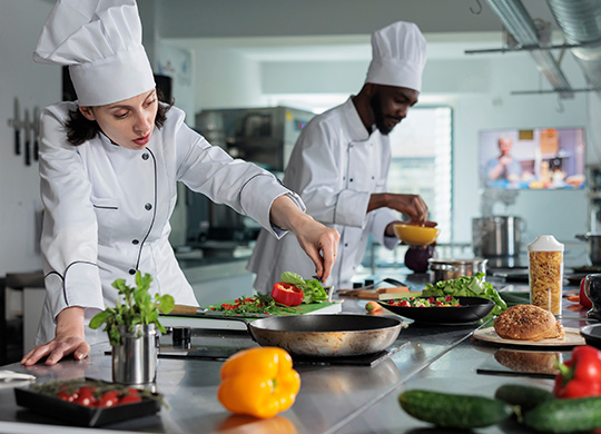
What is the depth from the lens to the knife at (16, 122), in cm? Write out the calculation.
Edge pixels: (15, 97), (16, 155)
Actual size across the view ≈ 38.2 cm
Size in pixels = √((16 − 15)² + (155 − 97)²) = 58 px
Focal length ≈ 760 px
Depth = focal length × actual size / size in pixels = 760 × 38.2 / 58 = 500.6 cm
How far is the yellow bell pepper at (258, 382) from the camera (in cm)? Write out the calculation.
Edge pixels: (219, 384), (300, 384)
Actual size across the view ≈ 11.0 cm
Size in pixels = 300 − 219 = 81 px
Depth = focal length × actual size / size in pixels = 760 × 11.0 / 81 = 103.2 cm
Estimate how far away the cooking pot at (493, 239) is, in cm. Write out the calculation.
Edge pixels: (472, 236), (520, 236)
Actual size across the view ≈ 29.5 cm
Size in pixels = 520 − 472 = 48 px
Depth = focal length × actual size / size in pixels = 760 × 29.5 / 48 = 467.1 cm
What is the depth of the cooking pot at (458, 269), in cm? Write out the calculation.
Edge pixels: (429, 269), (486, 268)
Actual size across the view ≈ 20.1 cm
Size in pixels = √((486 − 429)² + (269 − 268)²) = 57 px
Depth = focal length × actual size / size in pixels = 760 × 20.1 / 57 = 268.0 cm
